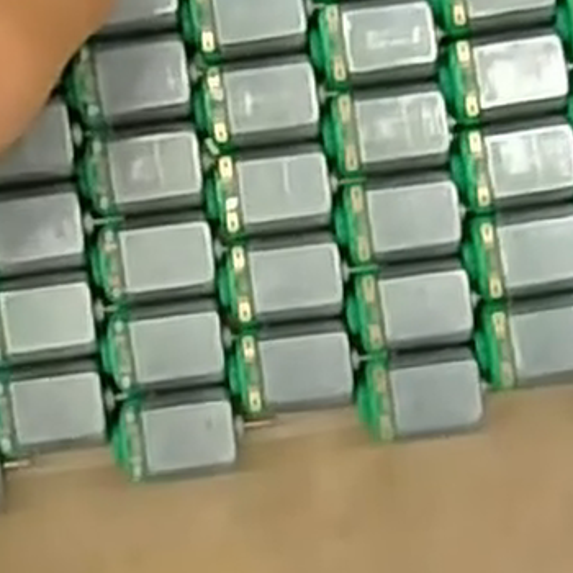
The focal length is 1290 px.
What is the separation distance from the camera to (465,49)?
27.5cm

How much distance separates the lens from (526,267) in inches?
10.95

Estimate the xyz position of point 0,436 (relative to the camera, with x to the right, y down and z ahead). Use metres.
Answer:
(-0.062, 0.033, 0.282)

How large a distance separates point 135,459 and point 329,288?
5.6 centimetres

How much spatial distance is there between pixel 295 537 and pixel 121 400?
0.173ft

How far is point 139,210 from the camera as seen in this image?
281mm

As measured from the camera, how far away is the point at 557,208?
27.9 cm

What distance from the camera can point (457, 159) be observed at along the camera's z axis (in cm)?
27.8

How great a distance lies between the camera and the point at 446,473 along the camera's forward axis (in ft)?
0.965

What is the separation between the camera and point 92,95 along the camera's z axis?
0.279 metres

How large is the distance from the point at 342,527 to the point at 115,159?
98 millimetres

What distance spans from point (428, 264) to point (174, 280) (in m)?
0.055

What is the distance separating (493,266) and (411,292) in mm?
19

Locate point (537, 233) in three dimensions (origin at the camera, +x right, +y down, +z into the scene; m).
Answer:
(0.055, -0.012, 0.278)

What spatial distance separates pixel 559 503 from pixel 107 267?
0.379 ft

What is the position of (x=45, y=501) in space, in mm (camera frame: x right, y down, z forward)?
(-56, 50, 301)

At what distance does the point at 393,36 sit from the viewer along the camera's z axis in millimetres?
276

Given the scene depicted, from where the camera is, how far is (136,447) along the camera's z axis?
0.921 ft
